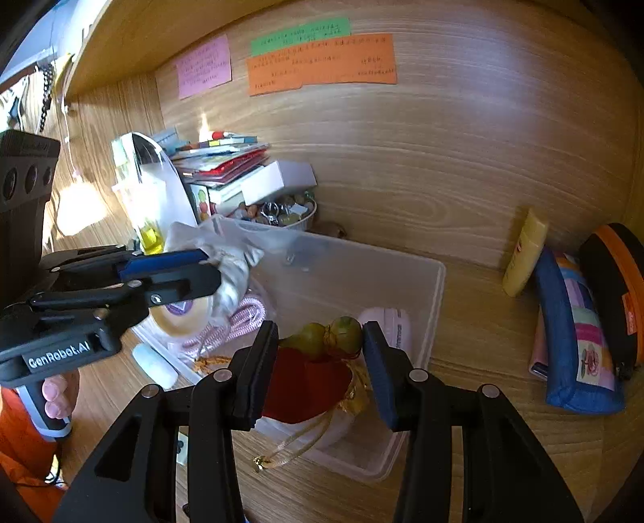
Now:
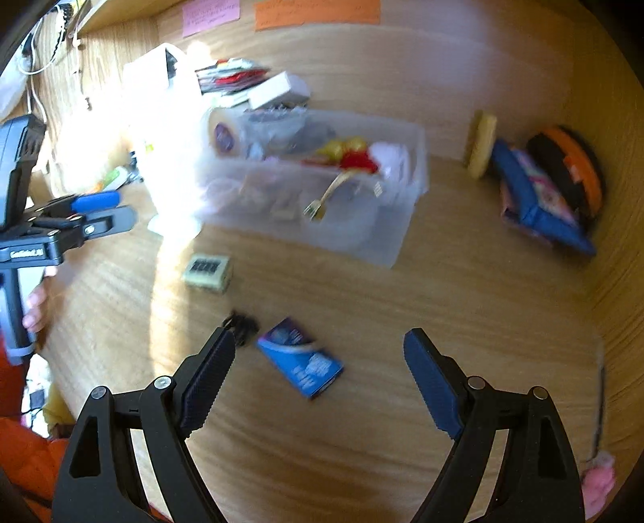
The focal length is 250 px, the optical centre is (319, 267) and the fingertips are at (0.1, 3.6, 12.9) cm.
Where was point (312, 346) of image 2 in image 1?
out of view
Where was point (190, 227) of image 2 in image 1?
[168, 374]
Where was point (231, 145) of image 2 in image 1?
[186, 310]
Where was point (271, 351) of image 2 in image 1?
out of view
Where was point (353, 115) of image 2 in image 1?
[353, 243]
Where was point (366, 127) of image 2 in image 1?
[370, 258]
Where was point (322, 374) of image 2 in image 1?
out of view
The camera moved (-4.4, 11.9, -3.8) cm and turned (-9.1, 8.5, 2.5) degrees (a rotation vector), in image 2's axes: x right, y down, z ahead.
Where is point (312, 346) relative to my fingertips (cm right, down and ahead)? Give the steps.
In image 1: out of view, so can't triangulate
Depth ≈ 14.1 cm
Right of the camera = (x − centre x) × depth ÷ focal length = (312 − 319) × 14.1 ÷ 250 = -0.4 cm
Down from the camera = (y − centre y) × depth ÷ focal length = (346 − 267) × 14.1 ÷ 250 = 4.5 cm
Offset = (right, down, depth) − fingertips = (-0.4, 4.5, 14.1) − (0.1, 3.6, 12.9) = (-0.5, 0.9, 1.2) cm
If I closed now, would that point be between the fingertips? maybe
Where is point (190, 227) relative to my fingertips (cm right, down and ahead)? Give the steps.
In image 1: (168, 374)
Lens distortion: too large to triangulate
Depth ≈ 21.6 cm
Right of the camera ≈ -12.4 cm
Down from the camera ≈ -3.9 cm
Offset = (right, down, depth) − fingertips = (-12.4, -3.9, 21.6) − (0.1, 3.6, 12.9) = (-12.5, -7.5, 8.7) cm
If I closed now, would that point be between the fingertips? no
